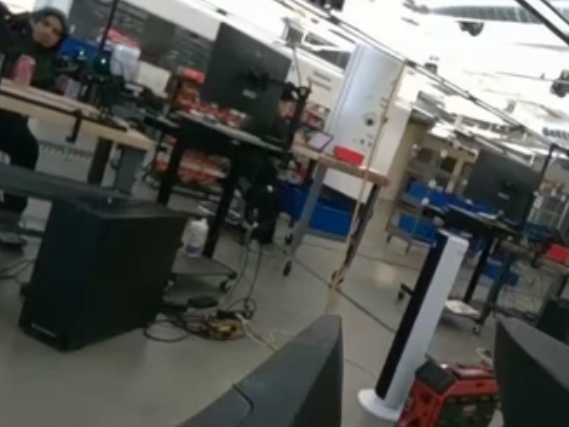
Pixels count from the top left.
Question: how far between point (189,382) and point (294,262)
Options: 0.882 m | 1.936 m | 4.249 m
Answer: 1.936 m

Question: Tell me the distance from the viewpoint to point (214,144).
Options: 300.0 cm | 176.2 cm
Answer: 300.0 cm

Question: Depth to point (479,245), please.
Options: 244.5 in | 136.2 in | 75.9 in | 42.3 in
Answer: 136.2 in

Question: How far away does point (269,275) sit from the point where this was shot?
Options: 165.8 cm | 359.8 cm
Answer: 359.8 cm

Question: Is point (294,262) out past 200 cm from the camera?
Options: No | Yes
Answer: Yes

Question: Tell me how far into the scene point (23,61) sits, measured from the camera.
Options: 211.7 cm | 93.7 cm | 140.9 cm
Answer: 211.7 cm

